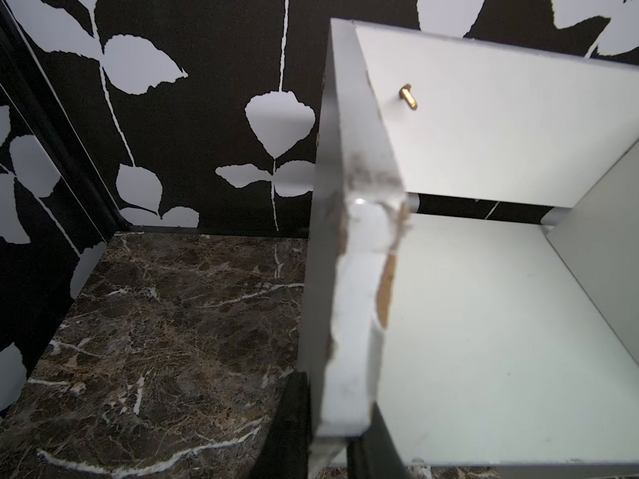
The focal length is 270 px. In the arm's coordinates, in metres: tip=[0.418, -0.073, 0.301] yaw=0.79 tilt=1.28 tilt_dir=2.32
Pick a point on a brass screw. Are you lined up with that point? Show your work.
Brass screw: pixel (405, 95)
Spot straight below the gripper: (329, 384)
Gap right in the image ≈ 0.031 m
Gap up in the image ≈ 0.111 m
Image right, in the arm's axes = (cos(yaw), sin(yaw)) = (cos(0.79), sin(0.79)) = (0.704, 0.710)
Image up, in the arm's axes = (-sin(yaw), cos(yaw)) = (-0.710, 0.704)
Move = gap right · image right + gap up · image up = 0.031 · (0.704, 0.710) + 0.111 · (-0.710, 0.704) = (-0.057, 0.100) m
Target = tip + move = (0.418, -0.073) + (-0.057, 0.100) = (0.361, 0.027) m
Length of the move = √((-0.057)² + 0.100²) = 0.115 m
Lined up (within 0.02 m)? 0.115 ≥ 0.02, so no
